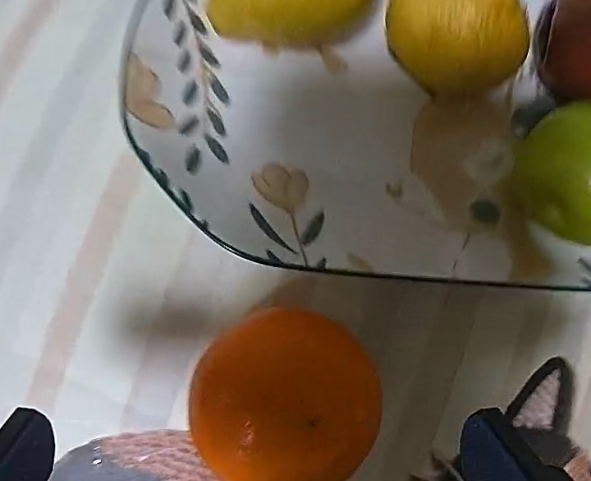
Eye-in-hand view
<question>Which is farther out, the glossy orange @ (285, 402) or pixel (475, 113)?</question>
<answer>pixel (475, 113)</answer>
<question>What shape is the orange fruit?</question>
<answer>Round, like a ball</answer>
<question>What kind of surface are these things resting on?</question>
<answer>A pale striped cloth with printed pictures</answer>
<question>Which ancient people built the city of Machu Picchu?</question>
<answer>The Inca</answer>
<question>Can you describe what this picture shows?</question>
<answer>An orange sits between dark gripper tips beside a floral-patterned dish holding yellow, green and dark red items that look like fruit.</answer>
